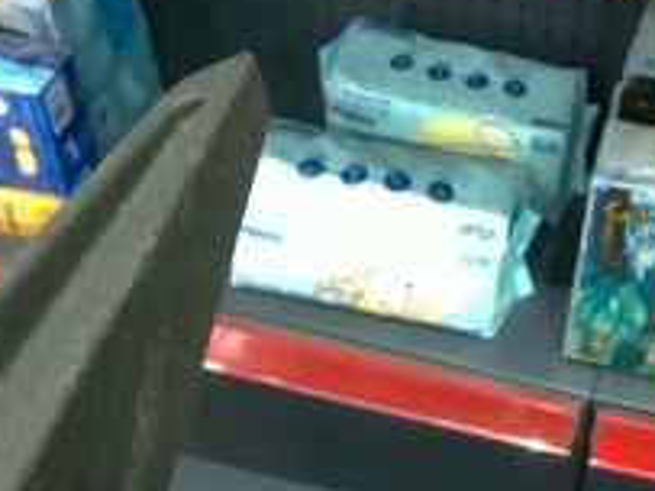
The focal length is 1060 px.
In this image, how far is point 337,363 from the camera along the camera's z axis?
77.3 cm

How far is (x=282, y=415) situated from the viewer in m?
1.132

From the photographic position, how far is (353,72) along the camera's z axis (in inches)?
31.70

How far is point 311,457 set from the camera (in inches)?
44.10

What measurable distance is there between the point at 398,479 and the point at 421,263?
42.4 cm

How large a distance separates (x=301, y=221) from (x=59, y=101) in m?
0.177

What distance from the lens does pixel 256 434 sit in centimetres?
113.5

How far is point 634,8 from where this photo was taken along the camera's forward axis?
0.761 meters

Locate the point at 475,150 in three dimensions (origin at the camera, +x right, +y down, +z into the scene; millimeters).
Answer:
(113, -71, 797)

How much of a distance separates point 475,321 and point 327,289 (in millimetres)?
107

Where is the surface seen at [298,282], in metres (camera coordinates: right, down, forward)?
(-0.015, 0.025, 0.778)

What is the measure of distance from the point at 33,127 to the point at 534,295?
364 mm

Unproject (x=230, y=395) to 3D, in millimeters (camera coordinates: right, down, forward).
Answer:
(-87, 150, 1150)

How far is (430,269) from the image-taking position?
28.91 inches

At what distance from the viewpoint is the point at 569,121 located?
0.782m

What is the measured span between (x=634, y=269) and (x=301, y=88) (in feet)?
1.265

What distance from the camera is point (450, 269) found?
2.390 ft
